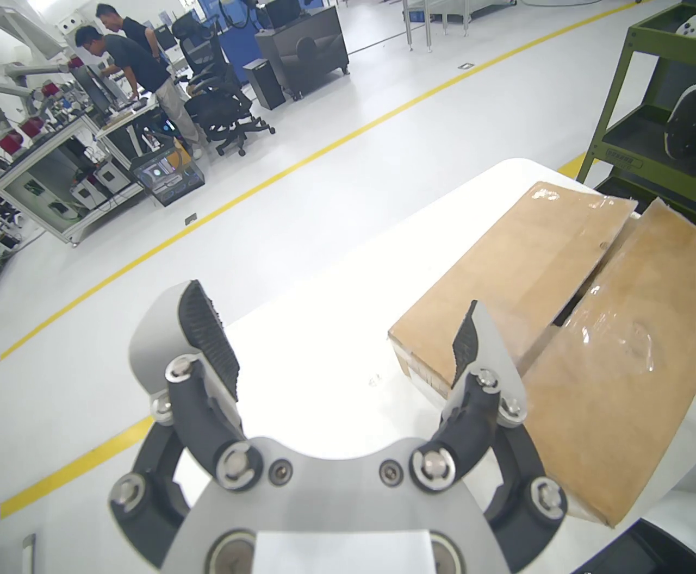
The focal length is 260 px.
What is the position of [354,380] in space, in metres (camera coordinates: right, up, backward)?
(0.028, -0.155, -0.446)

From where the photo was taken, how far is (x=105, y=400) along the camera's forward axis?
1388 mm

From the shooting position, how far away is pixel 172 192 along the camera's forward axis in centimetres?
251.7

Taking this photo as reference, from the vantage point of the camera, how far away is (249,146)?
8.949ft

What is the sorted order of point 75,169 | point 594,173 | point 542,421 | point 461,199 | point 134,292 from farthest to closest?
point 75,169 → point 134,292 → point 594,173 → point 461,199 → point 542,421

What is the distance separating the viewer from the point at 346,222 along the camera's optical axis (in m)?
1.630

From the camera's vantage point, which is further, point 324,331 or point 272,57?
point 272,57

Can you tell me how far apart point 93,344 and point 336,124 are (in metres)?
2.642

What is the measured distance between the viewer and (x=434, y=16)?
127.47 inches

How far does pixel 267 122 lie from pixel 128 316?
2.536 meters

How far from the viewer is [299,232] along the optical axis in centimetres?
171.6

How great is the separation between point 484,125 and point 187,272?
2345mm

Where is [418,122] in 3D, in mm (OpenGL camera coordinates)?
(638, 1331, -2016)

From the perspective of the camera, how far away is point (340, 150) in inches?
83.56

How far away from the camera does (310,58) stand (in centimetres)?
276.0

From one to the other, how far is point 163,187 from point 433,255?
287.3 cm

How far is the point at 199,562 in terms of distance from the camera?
4.7 cm

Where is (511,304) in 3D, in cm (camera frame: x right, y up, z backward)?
(18.8, -1.5, -27.7)

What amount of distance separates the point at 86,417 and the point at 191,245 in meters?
1.273

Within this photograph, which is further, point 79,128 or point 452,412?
point 79,128

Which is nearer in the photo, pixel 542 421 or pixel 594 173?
pixel 542 421

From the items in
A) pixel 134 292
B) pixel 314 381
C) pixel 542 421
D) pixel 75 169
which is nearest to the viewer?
pixel 542 421

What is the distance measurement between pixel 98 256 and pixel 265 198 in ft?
5.905
